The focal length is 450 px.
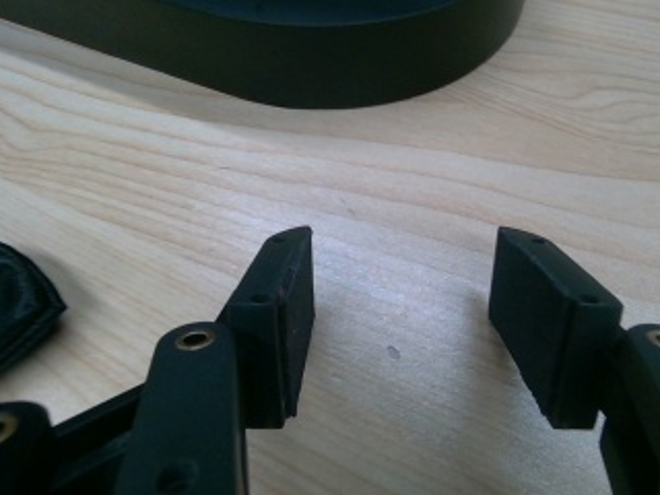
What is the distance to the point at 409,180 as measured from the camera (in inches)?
5.10

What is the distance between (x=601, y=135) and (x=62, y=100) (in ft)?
0.58

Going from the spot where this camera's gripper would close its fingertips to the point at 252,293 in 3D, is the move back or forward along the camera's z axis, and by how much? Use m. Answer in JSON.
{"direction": "back", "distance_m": 0.040}

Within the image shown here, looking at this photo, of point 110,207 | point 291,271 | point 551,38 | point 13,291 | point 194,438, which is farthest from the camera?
point 551,38

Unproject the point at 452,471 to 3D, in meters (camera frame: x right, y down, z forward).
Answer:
(0.026, 0.047, 0.092)

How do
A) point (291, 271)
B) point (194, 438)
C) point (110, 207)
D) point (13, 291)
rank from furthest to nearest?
point (110, 207), point (13, 291), point (291, 271), point (194, 438)

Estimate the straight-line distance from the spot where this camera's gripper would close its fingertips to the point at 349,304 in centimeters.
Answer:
1.5

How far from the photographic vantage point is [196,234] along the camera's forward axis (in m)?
0.13

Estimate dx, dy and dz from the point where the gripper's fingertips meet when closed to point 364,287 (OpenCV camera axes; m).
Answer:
(-0.009, 0.004, 0.003)

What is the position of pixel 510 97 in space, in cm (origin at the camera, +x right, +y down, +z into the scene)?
(6.0, -4.9, 14.3)

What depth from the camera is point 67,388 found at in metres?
0.11

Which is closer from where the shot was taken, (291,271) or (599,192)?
(291,271)

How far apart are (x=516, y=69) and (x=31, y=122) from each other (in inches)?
6.40

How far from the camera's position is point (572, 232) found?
0.12m

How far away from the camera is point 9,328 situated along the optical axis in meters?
0.10

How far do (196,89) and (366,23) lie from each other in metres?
0.07

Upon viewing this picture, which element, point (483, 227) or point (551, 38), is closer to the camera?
point (483, 227)

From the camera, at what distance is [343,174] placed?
13.3cm

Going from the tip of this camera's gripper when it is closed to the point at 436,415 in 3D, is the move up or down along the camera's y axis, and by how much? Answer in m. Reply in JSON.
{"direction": "down", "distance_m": 0.031}

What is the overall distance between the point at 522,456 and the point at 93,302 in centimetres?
10.8

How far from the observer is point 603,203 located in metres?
0.12

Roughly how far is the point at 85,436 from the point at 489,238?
98 millimetres

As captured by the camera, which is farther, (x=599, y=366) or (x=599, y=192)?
(x=599, y=192)

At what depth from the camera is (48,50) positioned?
17.2cm

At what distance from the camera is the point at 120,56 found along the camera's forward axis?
0.540ft

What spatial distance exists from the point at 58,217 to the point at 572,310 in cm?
13.3

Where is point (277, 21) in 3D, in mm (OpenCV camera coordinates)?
(-14, -61, 121)
